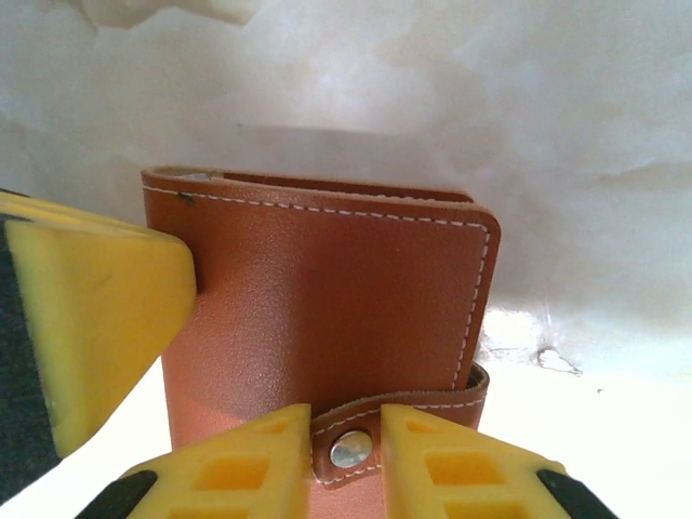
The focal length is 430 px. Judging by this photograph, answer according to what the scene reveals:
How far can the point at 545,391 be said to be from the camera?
4.24 inches

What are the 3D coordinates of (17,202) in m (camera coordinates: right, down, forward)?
(-0.055, -0.010, 0.071)

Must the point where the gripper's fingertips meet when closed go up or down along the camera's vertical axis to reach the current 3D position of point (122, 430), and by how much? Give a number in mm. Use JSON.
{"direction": "down", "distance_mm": 20}

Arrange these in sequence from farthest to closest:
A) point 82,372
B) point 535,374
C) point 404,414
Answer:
point 535,374
point 404,414
point 82,372

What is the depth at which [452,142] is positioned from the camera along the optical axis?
8.9 centimetres

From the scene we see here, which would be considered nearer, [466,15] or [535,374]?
[466,15]

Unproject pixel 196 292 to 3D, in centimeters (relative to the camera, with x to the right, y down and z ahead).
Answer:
(-3.2, 0.6, 9.1)

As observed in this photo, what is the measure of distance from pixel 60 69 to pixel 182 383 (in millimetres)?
79

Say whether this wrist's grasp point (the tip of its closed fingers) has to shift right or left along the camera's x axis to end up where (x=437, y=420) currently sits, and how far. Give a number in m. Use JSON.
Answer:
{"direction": "right", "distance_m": 0.017}

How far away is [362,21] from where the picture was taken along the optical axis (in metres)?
0.08

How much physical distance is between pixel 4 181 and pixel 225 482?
10.0cm

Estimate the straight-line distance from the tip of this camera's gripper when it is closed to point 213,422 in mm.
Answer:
34

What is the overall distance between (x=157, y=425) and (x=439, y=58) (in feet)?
0.44

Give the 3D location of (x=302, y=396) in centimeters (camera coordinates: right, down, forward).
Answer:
(-1.0, 2.9, 9.4)

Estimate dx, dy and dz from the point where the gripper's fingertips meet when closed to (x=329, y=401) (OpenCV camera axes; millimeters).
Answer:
(-4, -5, 0)

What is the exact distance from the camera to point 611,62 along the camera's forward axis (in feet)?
0.26

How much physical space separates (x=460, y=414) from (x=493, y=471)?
0.089ft

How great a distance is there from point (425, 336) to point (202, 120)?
69 mm

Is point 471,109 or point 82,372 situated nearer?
point 82,372

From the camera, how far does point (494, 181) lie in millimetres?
91

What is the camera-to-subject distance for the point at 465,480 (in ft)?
0.23

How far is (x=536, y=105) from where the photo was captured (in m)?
0.08

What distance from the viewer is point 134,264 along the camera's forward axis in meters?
0.07

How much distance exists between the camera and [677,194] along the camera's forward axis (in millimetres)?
86

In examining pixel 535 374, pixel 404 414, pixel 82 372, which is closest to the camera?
pixel 82 372

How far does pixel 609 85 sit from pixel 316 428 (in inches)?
3.49

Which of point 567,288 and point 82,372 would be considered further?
point 567,288
